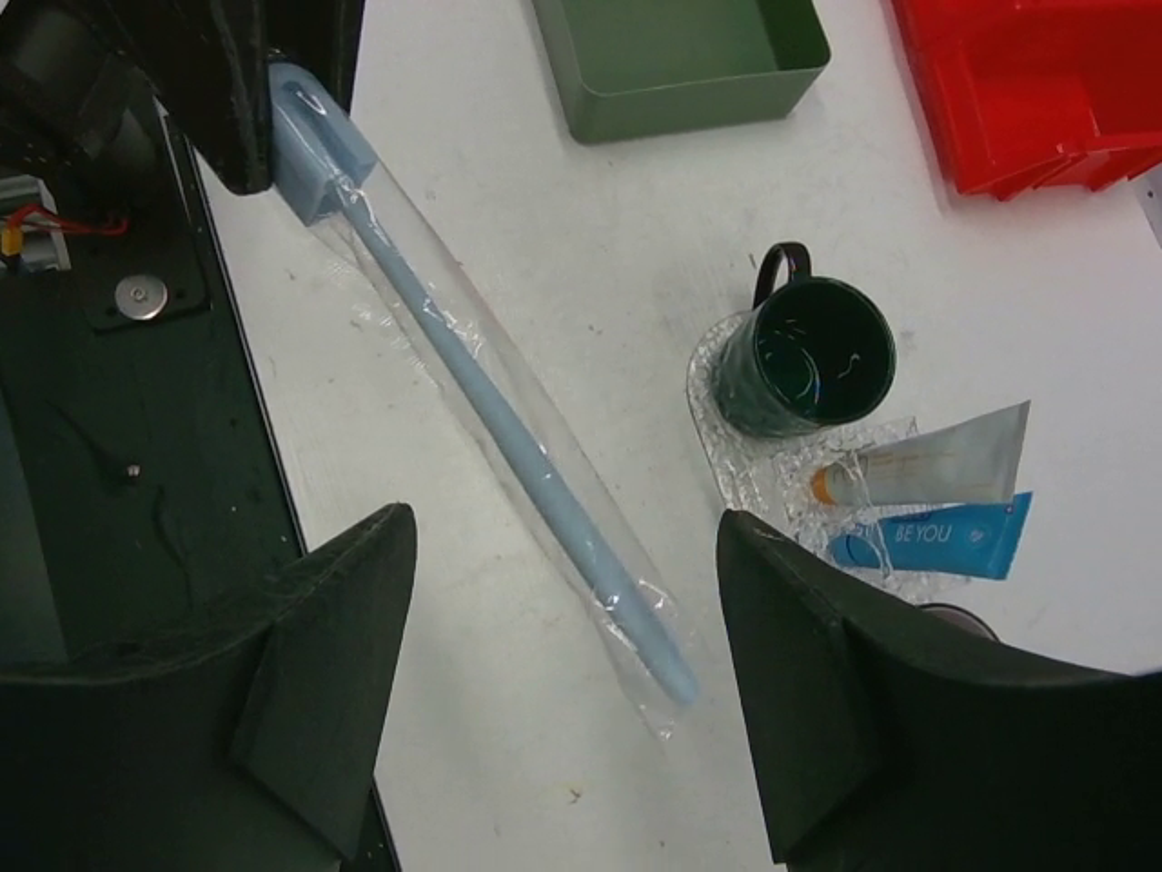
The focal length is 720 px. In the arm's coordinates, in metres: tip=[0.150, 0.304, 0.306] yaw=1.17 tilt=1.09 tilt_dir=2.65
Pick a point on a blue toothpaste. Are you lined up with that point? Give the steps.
Blue toothpaste: pixel (963, 540)
Spot straight below the gripper: (553, 529)
Offset right in the picture ≈ 0.229 m
Offset up in the picture ≈ 0.011 m
Picture right, in the arm's axes = (cos(yaw), sin(yaw)) = (cos(1.17), sin(1.17)) = (0.390, 0.921)
Picture up, in the arm's axes = (-sin(yaw), cos(yaw)) = (-0.921, 0.390)
Move = offset right · picture right + offset up · picture up = 0.229 · (0.390, 0.921) + 0.011 · (-0.921, 0.390) = (0.079, 0.215) m
Goal = tip + move = (0.150, 0.304) + (0.079, 0.215) = (0.229, 0.519) m
Distance to move = √(0.079² + 0.215²) = 0.229 m
Lined up (within 0.02 m)? 0.229 ≥ 0.02, so no
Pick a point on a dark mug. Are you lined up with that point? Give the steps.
Dark mug: pixel (805, 367)
Spot straight below the gripper: (553, 529)
Offset right in the picture ≈ 0.209 m
Offset up in the picture ≈ 0.135 m
Picture right, in the arm's axes = (cos(yaw), sin(yaw)) = (cos(1.17), sin(1.17)) = (0.390, 0.921)
Picture up, in the arm's axes = (-sin(yaw), cos(yaw)) = (-0.921, 0.390)
Move = offset right · picture right + offset up · picture up = 0.209 · (0.390, 0.921) + 0.135 · (-0.921, 0.390) = (-0.043, 0.245) m
Goal = tip + move = (0.150, 0.304) + (-0.043, 0.245) = (0.107, 0.549) m
Distance to move = √((-0.043)² + 0.245²) = 0.249 m
Lined up (within 0.02 m)? 0.249 ≥ 0.02, so no
